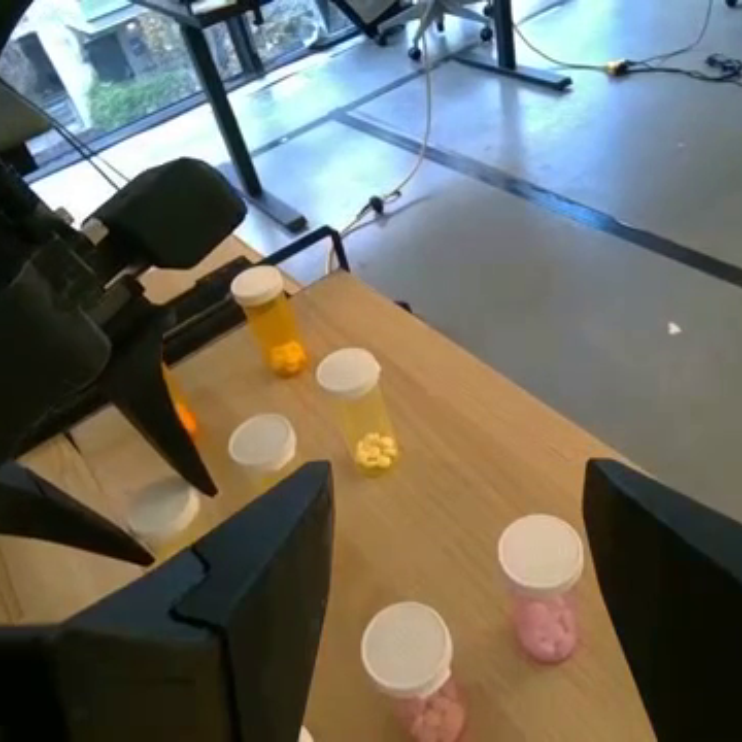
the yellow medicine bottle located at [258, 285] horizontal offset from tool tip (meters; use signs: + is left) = 0.09
